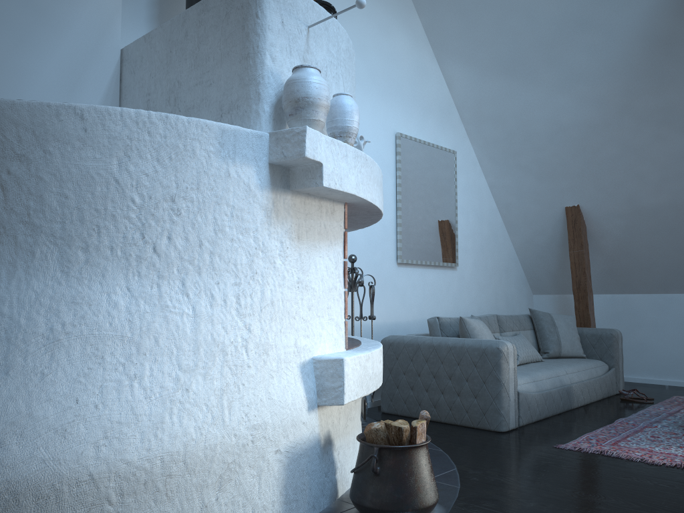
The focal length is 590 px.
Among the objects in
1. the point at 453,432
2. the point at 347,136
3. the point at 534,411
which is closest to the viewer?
the point at 347,136

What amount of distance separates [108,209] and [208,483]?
1.01 m

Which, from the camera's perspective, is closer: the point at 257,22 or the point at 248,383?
the point at 248,383

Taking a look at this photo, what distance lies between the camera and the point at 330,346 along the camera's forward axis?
2718 mm

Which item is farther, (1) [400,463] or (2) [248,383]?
(1) [400,463]

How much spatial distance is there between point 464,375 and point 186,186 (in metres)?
2.68

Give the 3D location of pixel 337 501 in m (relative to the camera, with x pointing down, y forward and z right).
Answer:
(1.10, 2.66, -0.02)

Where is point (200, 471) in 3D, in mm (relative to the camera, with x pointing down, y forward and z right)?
(730, 2007, -481)

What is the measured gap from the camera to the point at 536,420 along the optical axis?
4337 millimetres

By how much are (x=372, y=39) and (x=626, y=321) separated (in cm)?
408

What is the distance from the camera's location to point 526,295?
280 inches

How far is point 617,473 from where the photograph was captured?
3.07 m

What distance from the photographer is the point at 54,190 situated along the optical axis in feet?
6.68

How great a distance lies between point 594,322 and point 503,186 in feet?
5.70

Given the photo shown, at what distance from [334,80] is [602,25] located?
10.4ft

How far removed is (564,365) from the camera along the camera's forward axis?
16.6 ft

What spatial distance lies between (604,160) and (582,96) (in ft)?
2.24

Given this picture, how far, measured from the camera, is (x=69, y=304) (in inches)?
77.3

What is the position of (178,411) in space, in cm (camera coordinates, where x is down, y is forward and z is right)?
(52, 200, -55)

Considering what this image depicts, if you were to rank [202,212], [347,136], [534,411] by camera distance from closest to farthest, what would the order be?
[202,212]
[347,136]
[534,411]

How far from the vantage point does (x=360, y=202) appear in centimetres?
287

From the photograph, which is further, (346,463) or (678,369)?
(678,369)

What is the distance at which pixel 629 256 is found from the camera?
6185 millimetres
